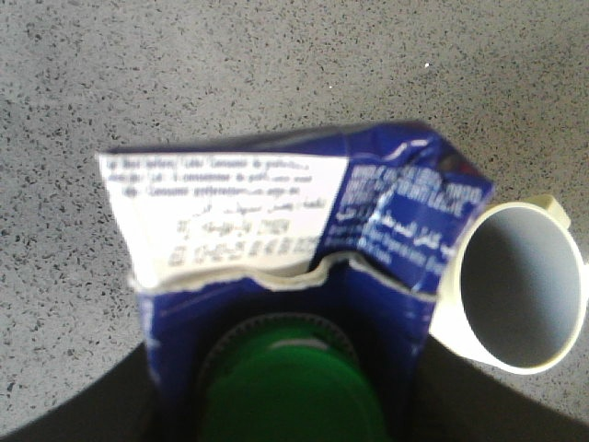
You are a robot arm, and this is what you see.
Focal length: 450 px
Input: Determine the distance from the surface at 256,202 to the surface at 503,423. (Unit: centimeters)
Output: approx 4.8 cm
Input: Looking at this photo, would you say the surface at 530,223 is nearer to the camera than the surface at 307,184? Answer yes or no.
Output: no
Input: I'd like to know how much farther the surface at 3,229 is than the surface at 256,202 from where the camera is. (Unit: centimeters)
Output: About 18.3 cm further away.
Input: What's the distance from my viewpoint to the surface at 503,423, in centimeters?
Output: Somewhere near 6.6 cm.
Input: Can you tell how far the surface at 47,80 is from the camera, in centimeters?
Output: I'd say 26.8 cm.
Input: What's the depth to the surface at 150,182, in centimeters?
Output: About 6.0 cm.
